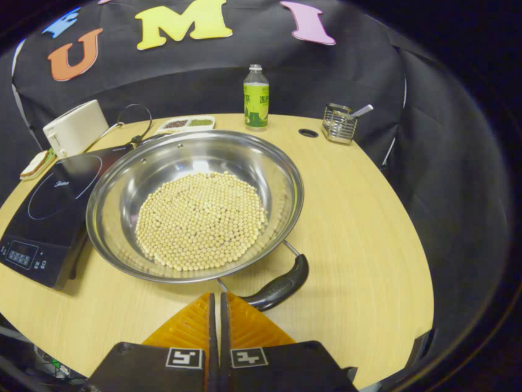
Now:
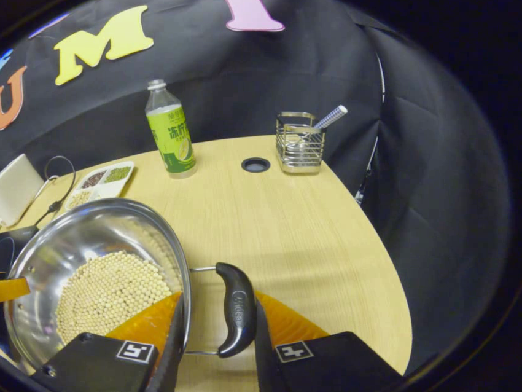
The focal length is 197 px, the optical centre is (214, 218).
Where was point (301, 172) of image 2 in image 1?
[340, 142]
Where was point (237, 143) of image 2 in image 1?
[292, 119]
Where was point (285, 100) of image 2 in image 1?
[327, 96]
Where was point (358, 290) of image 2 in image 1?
[379, 205]
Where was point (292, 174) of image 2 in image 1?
[333, 142]
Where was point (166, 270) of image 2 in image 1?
[273, 169]
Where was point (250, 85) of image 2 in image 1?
[303, 80]
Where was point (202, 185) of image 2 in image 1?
[275, 139]
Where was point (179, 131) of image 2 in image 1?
[265, 100]
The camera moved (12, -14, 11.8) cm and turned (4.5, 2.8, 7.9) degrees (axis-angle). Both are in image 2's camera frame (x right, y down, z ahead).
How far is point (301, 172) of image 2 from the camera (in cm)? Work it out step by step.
In image 1: (340, 142)
Lens distortion: too large to triangulate
Estimated depth: about 33.1 cm
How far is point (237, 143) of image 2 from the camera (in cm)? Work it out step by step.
In image 1: (292, 119)
Lens distortion: too large to triangulate
Estimated depth: about 44.7 cm
